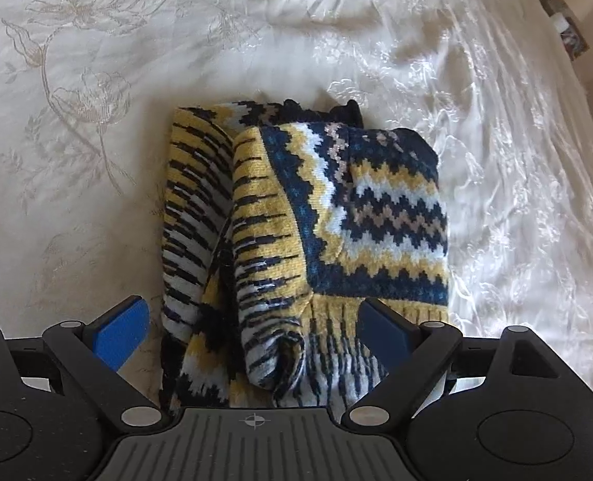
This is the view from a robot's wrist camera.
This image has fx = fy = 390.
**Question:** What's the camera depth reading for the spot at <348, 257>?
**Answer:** roughly 25.5 cm

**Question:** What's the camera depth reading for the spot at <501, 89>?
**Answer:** roughly 60.3 cm

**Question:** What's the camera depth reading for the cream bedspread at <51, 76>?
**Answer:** roughly 19.2 cm

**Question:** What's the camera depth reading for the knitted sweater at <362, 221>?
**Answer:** roughly 26.6 cm

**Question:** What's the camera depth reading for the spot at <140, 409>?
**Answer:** roughly 6.2 cm

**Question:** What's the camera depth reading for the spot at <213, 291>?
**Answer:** roughly 21.0 cm

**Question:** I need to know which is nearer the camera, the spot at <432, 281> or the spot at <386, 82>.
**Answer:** the spot at <432, 281>

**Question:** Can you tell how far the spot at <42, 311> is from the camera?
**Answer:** roughly 17.1 cm

